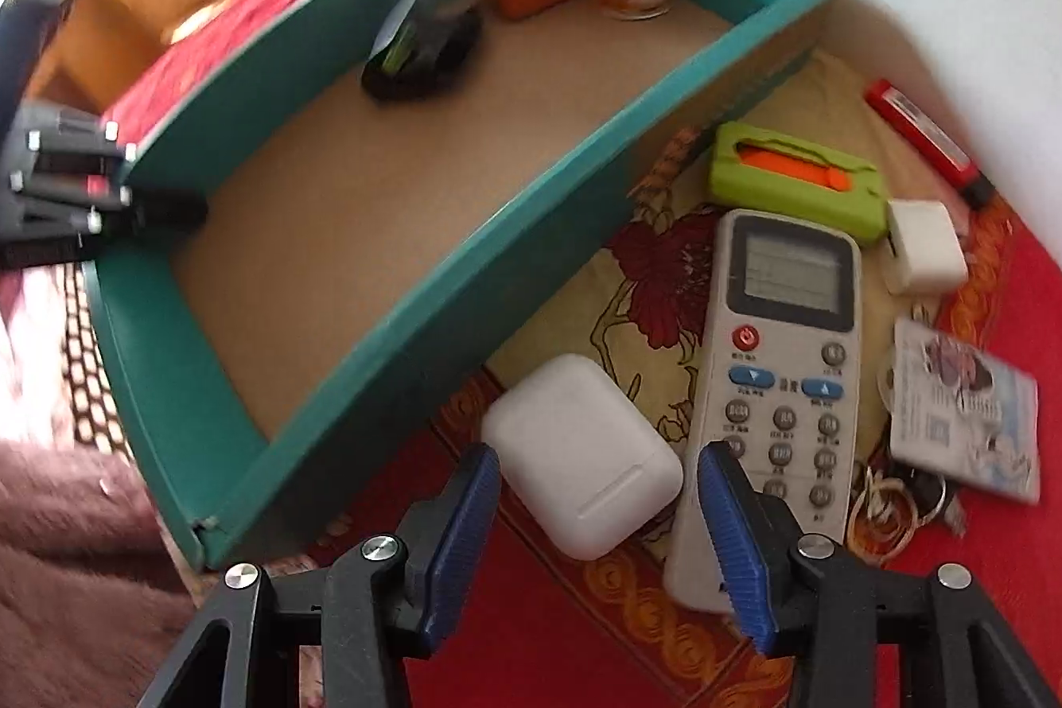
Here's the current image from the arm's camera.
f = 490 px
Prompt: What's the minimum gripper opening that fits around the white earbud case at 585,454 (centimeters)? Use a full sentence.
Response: The white earbud case at 585,454 has a width of 3.8 centimeters.

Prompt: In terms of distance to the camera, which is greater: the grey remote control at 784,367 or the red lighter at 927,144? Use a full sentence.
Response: In this photo, of the grey remote control at 784,367 and the red lighter at 927,144, the more distant one is the red lighter.

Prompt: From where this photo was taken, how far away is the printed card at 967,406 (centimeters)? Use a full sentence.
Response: From where the picture was taken, the printed card at 967,406 is about 13.6 centimeters away.

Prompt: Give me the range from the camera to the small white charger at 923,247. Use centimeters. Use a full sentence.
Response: Measured from the camera, the small white charger at 923,247 is 15.0 centimeters away.

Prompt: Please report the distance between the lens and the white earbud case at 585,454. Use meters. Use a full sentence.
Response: The depth of the white earbud case at 585,454 is 0.118 meters.

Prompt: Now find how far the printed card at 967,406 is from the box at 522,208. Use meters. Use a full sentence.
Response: The segment joining the box at 522,208 and the printed card at 967,406 has a length of 0.160 meters.

